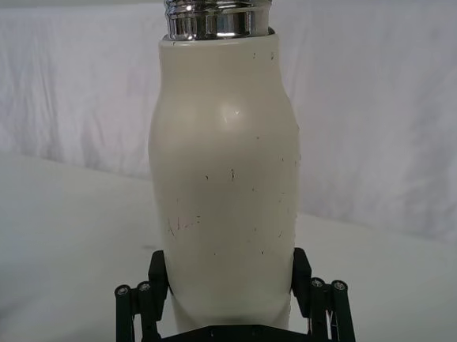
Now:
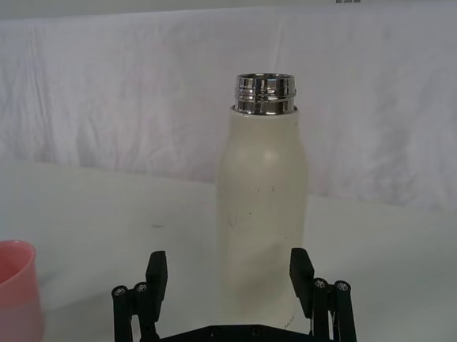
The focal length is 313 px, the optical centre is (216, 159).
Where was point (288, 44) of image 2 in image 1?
[312, 43]
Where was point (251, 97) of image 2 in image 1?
moved
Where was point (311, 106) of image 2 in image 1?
[335, 115]
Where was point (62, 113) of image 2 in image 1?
[68, 108]
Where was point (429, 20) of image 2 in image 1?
out of view
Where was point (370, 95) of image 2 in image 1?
[407, 106]
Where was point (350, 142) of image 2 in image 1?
[379, 160]
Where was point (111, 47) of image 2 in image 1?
[117, 40]
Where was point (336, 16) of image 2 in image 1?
[372, 11]
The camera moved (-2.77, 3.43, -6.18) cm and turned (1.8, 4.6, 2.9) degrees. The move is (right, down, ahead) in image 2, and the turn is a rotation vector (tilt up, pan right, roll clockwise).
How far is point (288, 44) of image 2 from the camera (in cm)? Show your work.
Same point in image 1: (312, 43)
Lens distortion: small
Corrected for the turn = (312, 43) rotated by (-1.8, -4.6, -2.9) degrees = (279, 52)
Disparity in x = 279 - 288 = -9 px, too small to triangulate
Depth ~ 52.7 cm
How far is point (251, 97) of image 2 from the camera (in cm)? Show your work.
Same point in image 1: it moved, so can't triangulate
Depth ~ 18.8 cm
